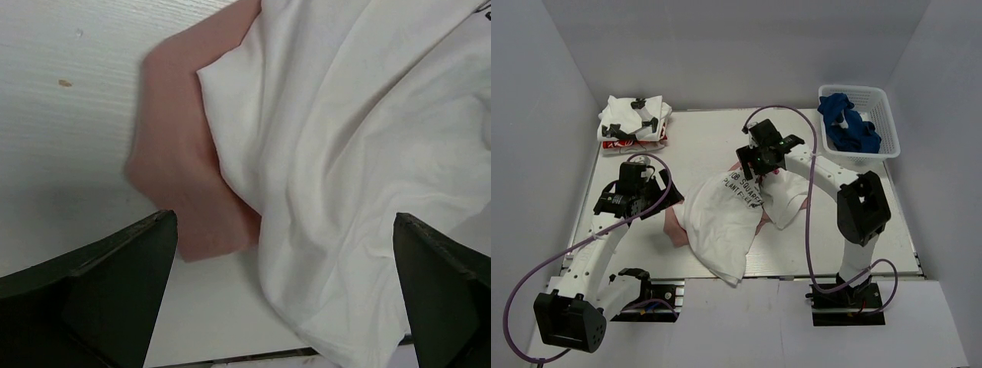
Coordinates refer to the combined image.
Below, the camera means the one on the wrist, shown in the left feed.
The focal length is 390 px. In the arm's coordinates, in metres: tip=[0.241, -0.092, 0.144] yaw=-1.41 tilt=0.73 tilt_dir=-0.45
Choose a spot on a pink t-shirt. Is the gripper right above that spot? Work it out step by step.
Pink t-shirt: at (186, 163)
Spot straight below the gripper: (208, 154)
Offset right in the image ≈ -0.013 m
Offset up in the image ≈ -0.006 m
Image right, in the arm's axes = (cos(yaw), sin(yaw)) = (cos(-1.41), sin(-1.41)) = (0.160, -0.987)
Image up, in the arm's axes = (-sin(yaw), cos(yaw)) = (0.987, 0.160)
Move = offset right * image right + offset up * image up = -0.013 * (0.160, -0.987) + (-0.006) * (0.987, 0.160) = (-0.008, 0.012) m
Target = tip + move = (0.241, -0.092) + (-0.008, 0.012) = (0.233, -0.080) m
Length of the move = sqrt((-0.008)^2 + 0.012^2) = 0.014 m
Lined up (within 0.02 m)? 0.014 < 0.02, so yes
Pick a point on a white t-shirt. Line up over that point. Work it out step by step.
White t-shirt: at (383, 114)
Spot straight below the gripper: (208, 154)
Offset right in the image ≈ 0.105 m
Offset up in the image ≈ 0.023 m
Image right, in the arm's axes = (cos(yaw), sin(yaw)) = (cos(-1.41), sin(-1.41)) = (0.160, -0.987)
Image up, in the arm's axes = (-sin(yaw), cos(yaw)) = (0.987, 0.160)
Move = offset right * image right + offset up * image up = 0.105 * (0.160, -0.987) + 0.023 * (0.987, 0.160) = (0.040, -0.100) m
Target = tip + move = (0.241, -0.092) + (0.040, -0.100) = (0.281, -0.192) m
Length of the move = sqrt(0.040^2 + (-0.100)^2) = 0.108 m
Lined up to begin with (within 0.02 m)? 0.108 >= 0.02, so no
